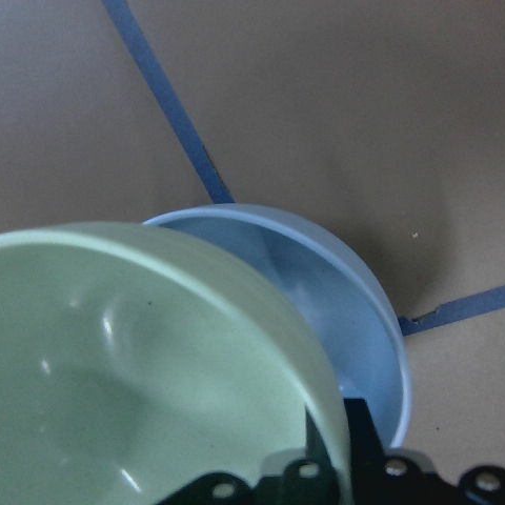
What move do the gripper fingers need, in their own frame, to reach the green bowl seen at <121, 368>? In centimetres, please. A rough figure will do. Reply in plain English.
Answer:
Roughly 8 cm to the left, 1 cm up and 2 cm forward.
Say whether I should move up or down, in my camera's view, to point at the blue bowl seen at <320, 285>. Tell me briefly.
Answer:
Needs to go up.
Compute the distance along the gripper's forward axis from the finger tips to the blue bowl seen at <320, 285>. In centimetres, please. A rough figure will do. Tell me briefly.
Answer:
6 cm ahead.
